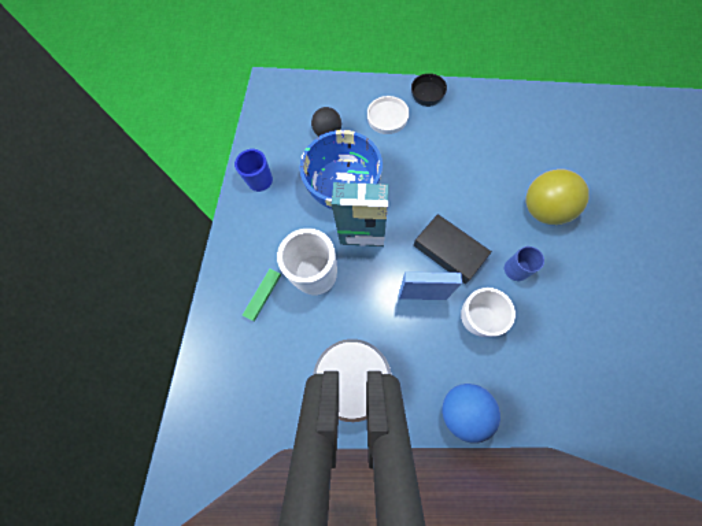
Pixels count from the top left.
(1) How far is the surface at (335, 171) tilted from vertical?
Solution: 90 deg
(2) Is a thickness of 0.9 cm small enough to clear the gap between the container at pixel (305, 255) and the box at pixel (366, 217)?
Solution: yes
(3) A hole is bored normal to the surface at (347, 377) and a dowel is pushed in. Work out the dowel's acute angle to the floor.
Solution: 90 deg
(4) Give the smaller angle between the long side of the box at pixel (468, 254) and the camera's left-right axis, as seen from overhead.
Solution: 41 deg
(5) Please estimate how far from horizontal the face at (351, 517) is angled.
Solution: 90 deg
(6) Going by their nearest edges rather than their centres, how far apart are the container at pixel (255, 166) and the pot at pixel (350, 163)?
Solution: 4.7 cm
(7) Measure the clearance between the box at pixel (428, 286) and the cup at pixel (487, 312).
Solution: 1.6 cm
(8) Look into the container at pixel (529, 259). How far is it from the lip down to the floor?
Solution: 3.7 cm
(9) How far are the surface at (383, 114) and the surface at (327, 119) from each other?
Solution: 9.5 cm
